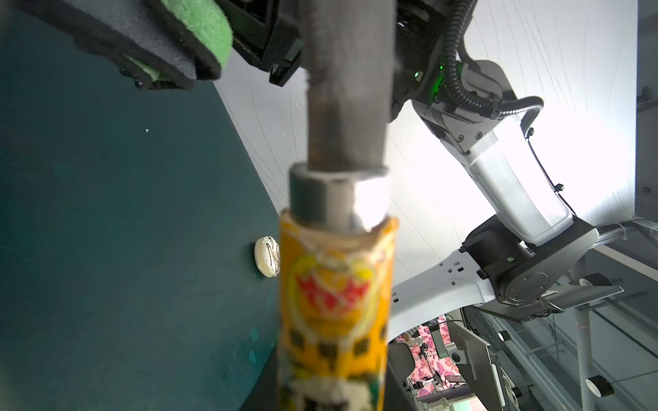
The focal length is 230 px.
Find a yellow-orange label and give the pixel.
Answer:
(334, 309)

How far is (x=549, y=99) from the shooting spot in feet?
1.818

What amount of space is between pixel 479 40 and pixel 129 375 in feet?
2.483

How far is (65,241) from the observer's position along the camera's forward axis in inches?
6.51

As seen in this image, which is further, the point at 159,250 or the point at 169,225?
the point at 169,225

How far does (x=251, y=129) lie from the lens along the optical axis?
0.568 meters

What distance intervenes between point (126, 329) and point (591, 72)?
0.933m

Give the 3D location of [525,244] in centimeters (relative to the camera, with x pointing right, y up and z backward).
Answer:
(27.0, -5.7, -31.2)

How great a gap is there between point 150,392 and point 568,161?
0.904 m

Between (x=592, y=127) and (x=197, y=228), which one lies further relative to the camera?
(x=592, y=127)

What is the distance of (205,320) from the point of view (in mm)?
260

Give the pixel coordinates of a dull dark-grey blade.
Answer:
(347, 89)

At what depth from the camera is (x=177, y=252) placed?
256 mm

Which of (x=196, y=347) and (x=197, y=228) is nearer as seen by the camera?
(x=196, y=347)

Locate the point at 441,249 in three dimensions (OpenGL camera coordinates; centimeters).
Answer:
(34.4, -13.8, -68.8)

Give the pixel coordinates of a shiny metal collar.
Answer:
(338, 199)

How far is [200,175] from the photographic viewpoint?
1.135 ft

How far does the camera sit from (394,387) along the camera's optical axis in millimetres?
61

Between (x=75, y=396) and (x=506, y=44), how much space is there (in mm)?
810

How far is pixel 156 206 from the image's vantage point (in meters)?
0.250
